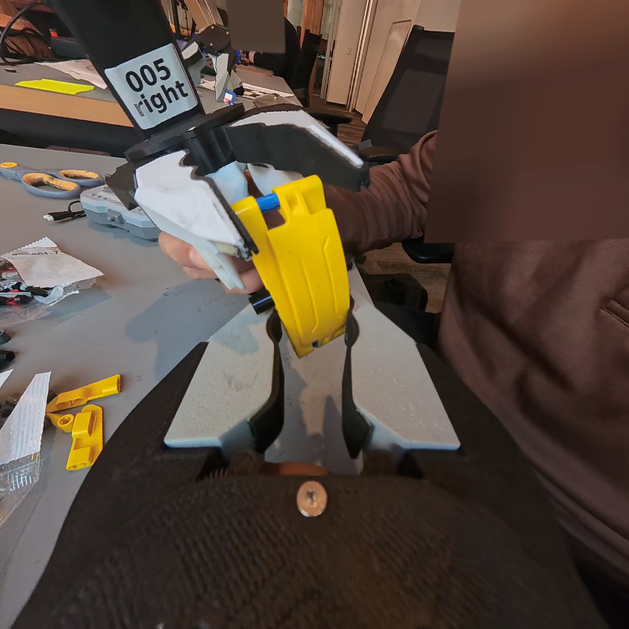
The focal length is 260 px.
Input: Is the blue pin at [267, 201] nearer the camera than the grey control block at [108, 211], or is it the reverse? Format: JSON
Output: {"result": "blue pin"}
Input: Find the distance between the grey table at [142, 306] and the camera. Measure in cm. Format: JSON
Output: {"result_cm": 23.5}
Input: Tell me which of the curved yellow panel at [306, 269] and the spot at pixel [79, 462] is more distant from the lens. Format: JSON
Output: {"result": "spot at pixel [79, 462]"}
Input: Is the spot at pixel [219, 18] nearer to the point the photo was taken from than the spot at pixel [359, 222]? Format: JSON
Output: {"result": false}
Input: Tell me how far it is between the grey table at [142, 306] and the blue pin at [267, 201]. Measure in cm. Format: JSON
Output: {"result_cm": 20.9}
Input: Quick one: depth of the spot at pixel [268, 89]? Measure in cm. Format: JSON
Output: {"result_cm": 81.0}
